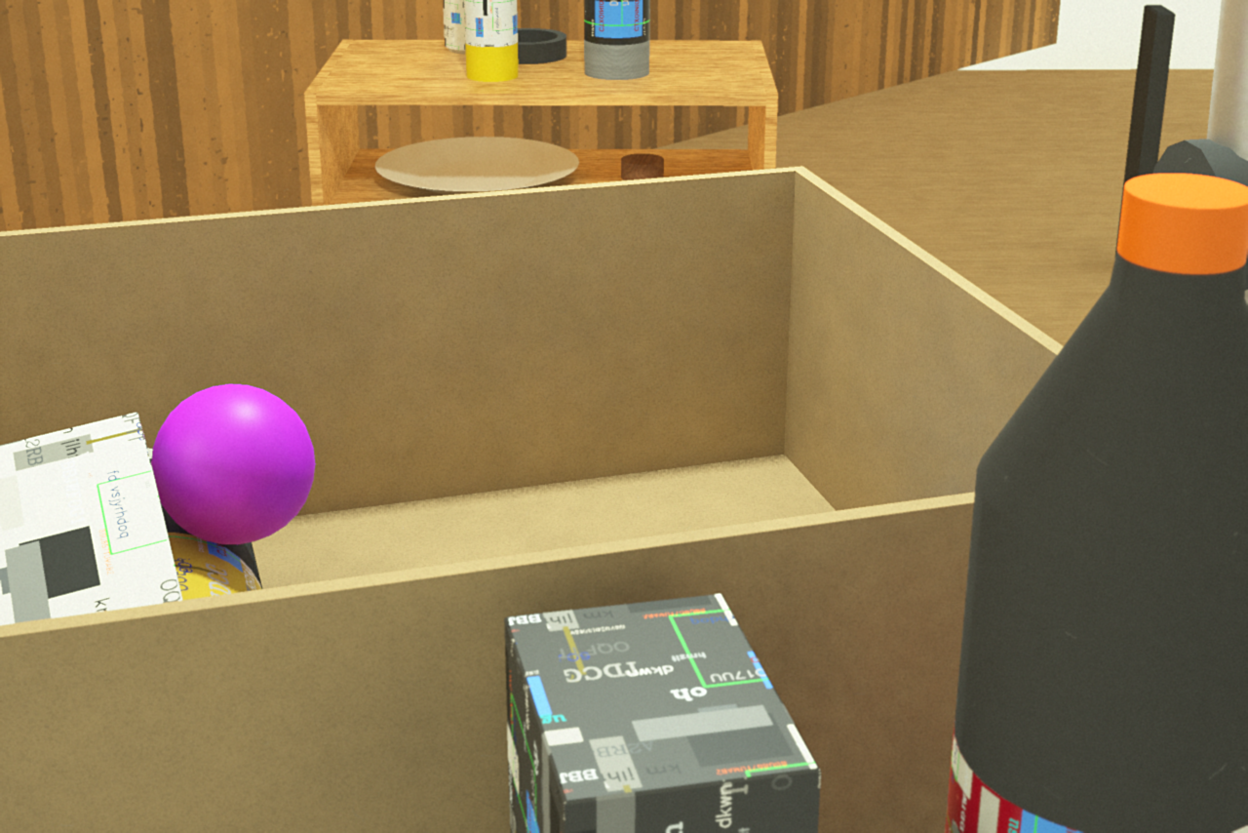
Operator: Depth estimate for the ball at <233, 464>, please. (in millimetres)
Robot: 718 mm
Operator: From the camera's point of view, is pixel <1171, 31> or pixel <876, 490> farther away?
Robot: pixel <1171, 31>
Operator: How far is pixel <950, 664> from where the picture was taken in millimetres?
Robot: 618 mm
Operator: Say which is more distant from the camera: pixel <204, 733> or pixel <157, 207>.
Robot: pixel <157, 207>
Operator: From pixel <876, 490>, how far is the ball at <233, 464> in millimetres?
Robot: 341 mm
